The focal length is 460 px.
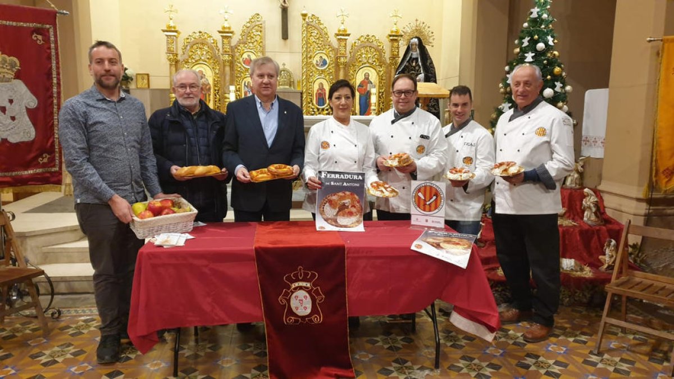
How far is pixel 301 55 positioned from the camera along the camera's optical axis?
25.6 feet

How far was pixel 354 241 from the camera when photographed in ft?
8.48

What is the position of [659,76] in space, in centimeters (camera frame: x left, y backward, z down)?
(-271, -389, -95)

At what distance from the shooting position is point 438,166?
312 cm

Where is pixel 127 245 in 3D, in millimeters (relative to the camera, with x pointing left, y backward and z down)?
(1325, -2936, 356)

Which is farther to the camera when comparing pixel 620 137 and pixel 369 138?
pixel 620 137

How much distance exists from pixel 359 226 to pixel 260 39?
18.4 feet

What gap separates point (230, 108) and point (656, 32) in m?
3.78

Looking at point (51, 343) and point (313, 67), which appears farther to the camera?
point (313, 67)

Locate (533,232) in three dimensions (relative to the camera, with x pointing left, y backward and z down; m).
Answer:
(-1.35, -3.18, 0.29)

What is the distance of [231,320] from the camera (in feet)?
8.16

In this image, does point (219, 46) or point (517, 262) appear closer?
point (517, 262)

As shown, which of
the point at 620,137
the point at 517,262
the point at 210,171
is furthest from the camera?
the point at 620,137

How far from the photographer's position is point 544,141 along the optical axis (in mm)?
3051

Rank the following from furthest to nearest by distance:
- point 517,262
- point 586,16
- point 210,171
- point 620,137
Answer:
point 586,16 > point 620,137 > point 517,262 > point 210,171

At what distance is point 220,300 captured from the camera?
2.45 m

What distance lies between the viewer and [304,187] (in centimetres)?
313

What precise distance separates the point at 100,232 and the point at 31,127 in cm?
149

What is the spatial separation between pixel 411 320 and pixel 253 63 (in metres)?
2.10

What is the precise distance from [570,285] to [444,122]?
13.5 feet

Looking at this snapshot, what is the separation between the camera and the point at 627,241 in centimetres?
325

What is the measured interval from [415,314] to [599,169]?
3.63 meters

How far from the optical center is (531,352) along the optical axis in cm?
304
